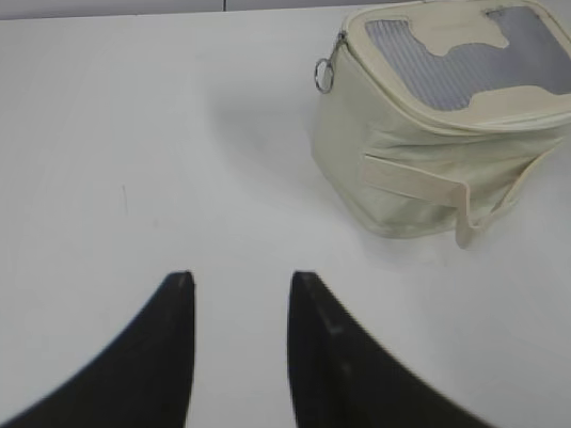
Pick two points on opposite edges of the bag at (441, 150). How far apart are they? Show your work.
Actual span: about 18.9 cm
Endpoints: (441, 0), (441, 232)
Span in pixels = 232 - 0 = 232 px
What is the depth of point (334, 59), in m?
0.418
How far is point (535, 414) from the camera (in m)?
0.340
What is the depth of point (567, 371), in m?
0.360
